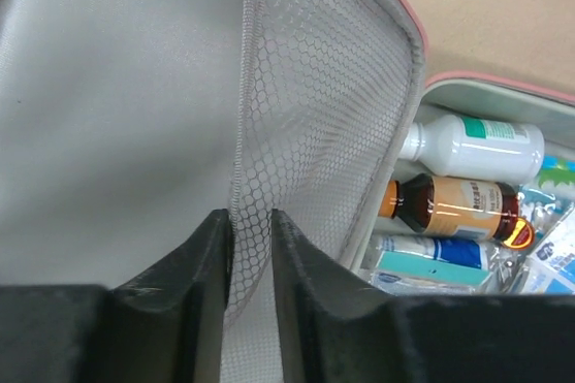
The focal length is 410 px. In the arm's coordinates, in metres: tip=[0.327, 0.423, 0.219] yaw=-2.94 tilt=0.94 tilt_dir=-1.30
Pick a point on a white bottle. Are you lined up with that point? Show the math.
White bottle: at (473, 146)
Going straight down, the gripper lands at: (252, 217)
Error right in the image ≈ 0.141 m
Error up in the image ≈ 0.043 m
Image right, in the arm's axes = (cos(yaw), sin(yaw)) = (cos(-2.94), sin(-2.94)) = (-0.980, -0.200)
Image up, in the arm's axes = (-sin(yaw), cos(yaw)) = (0.200, -0.980)
Move = error right · image right + error up · image up = 0.141 · (-0.980, -0.200) + 0.043 · (0.200, -0.980) = (-0.130, -0.070) m
Goal = tip + move = (0.327, 0.423) + (-0.130, -0.070) = (0.197, 0.353) m
Distance to move = √((-0.130)² + (-0.070)²) = 0.148 m
Lined up (within 0.02 m)? 0.148 ≥ 0.02, so no
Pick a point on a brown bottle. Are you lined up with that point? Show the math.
Brown bottle: at (452, 208)
Going straight down, the gripper lands at: (252, 217)
Error right in the image ≈ 0.126 m
Error up in the image ≈ -0.001 m
Image right, in the arm's axes = (cos(yaw), sin(yaw)) = (cos(-2.94), sin(-2.94)) = (-0.980, -0.200)
Image up, in the arm's axes = (-sin(yaw), cos(yaw)) = (0.200, -0.980)
Move = error right · image right + error up · image up = 0.126 · (-0.980, -0.200) + (-0.001) · (0.200, -0.980) = (-0.124, -0.024) m
Goal = tip + move = (0.327, 0.423) + (-0.124, -0.024) = (0.203, 0.399) m
Distance to move = √((-0.124)² + (-0.024)²) = 0.126 m
Lined up (within 0.02 m)? 0.126 ≥ 0.02, so no
